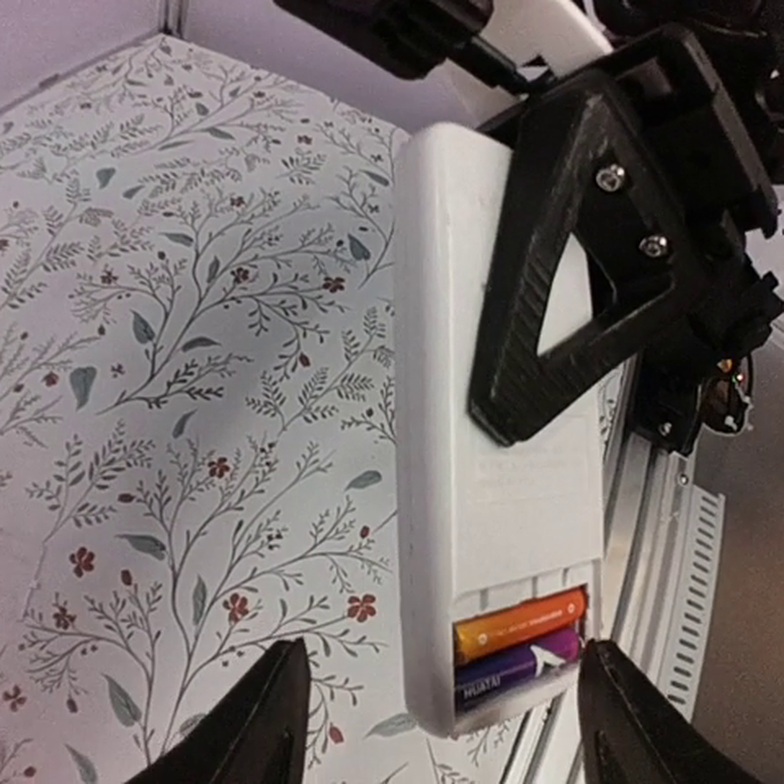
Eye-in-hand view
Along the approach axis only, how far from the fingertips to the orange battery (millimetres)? roughly 10 millimeters
